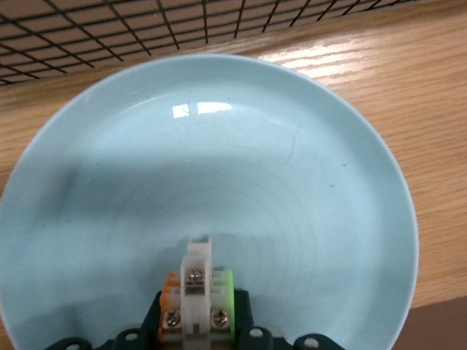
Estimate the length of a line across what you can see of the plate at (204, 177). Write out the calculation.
Actual span ≈ 17.7 cm
Opposite edges: (0, 203), (414, 214)
Span in pixels = √((414 - 0)² + (214 - 203)²) = 414 px
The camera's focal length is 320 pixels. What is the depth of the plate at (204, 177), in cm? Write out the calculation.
Distance from the camera = focal length · actual span / span in pixels = 320 · 17.7 / 414 = 13.7 cm
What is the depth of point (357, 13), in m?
0.14
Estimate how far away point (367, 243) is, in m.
0.16
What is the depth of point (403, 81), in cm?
14.9
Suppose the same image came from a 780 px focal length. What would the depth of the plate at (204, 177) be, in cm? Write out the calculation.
Distance from the camera = focal length · actual span / span in pixels = 780 · 17.7 / 414 = 33.3 cm
